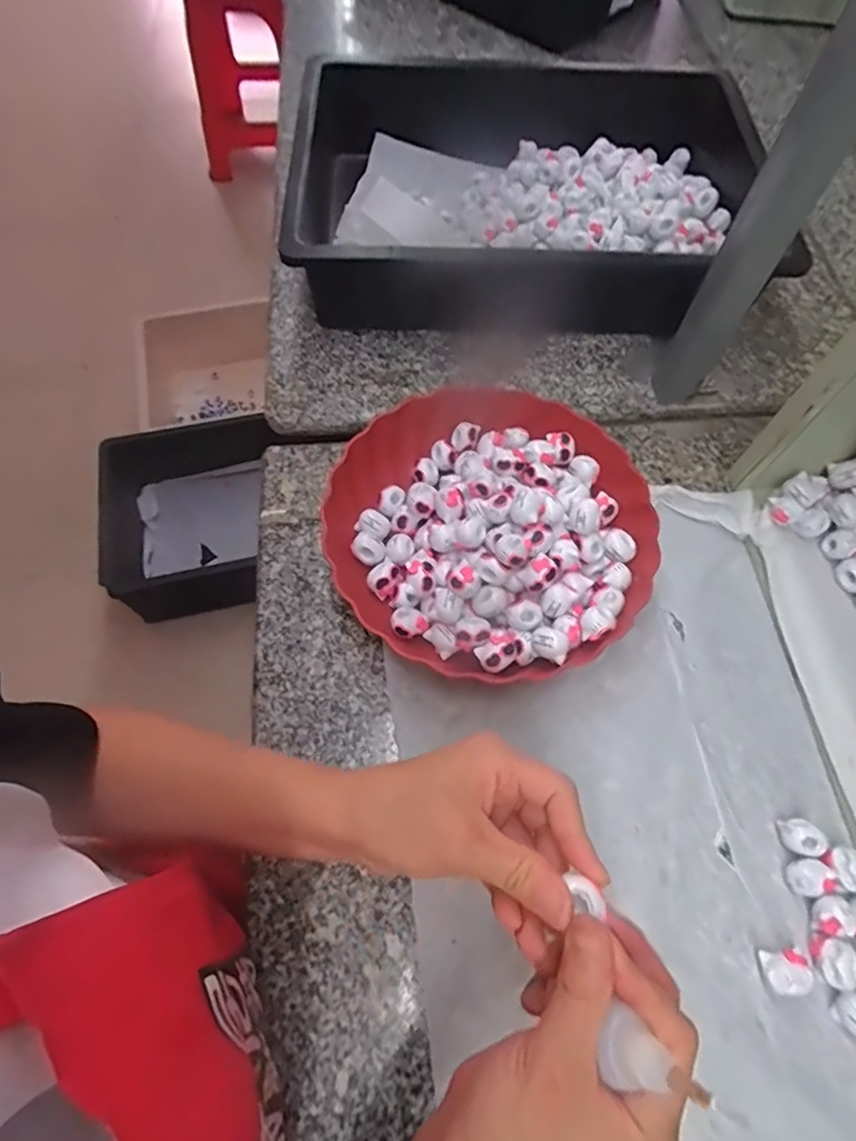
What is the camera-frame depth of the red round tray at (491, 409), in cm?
43.4
